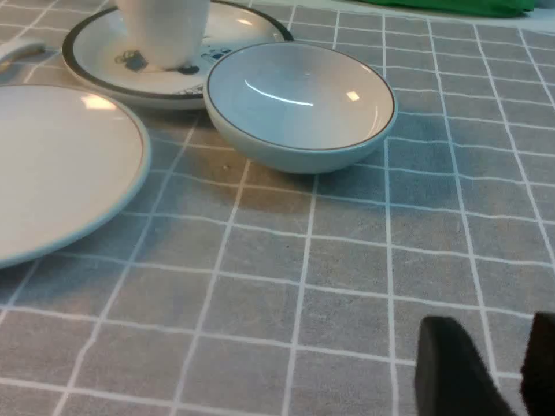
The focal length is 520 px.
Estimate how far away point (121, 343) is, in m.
0.253
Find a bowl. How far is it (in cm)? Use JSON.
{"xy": [299, 104], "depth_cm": 39.2}
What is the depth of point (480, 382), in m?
0.087
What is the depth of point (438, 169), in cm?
37.3
